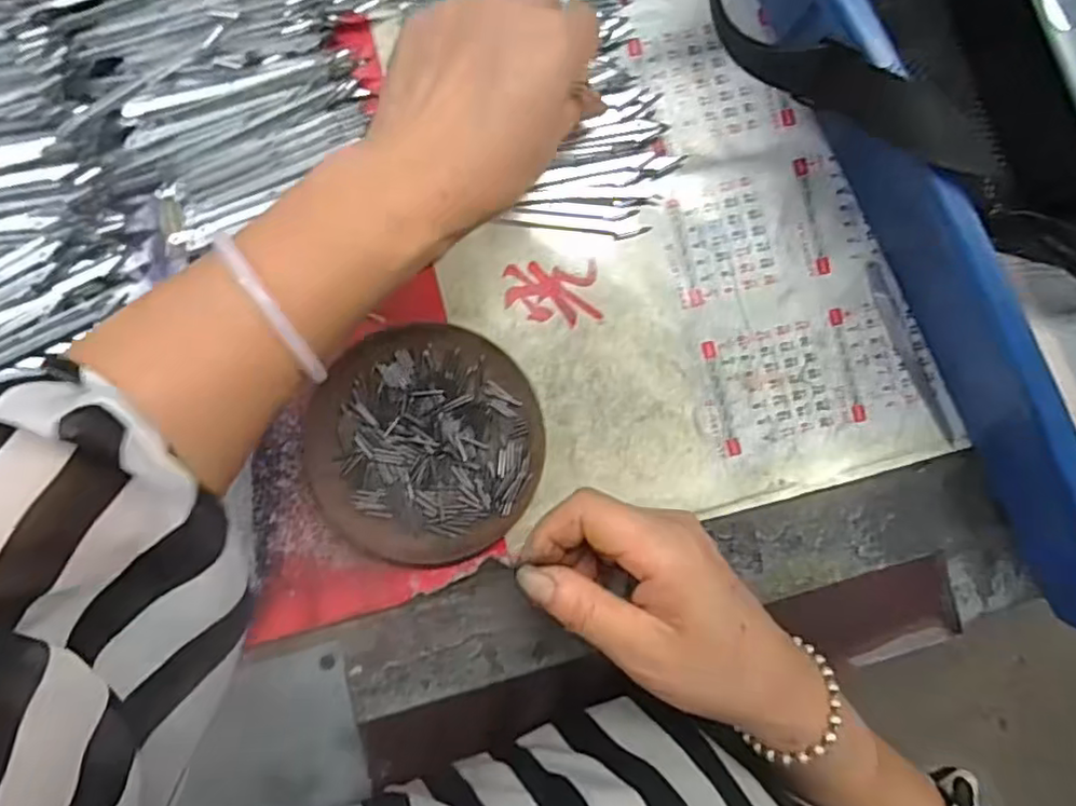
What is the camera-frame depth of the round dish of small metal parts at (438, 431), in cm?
34.5
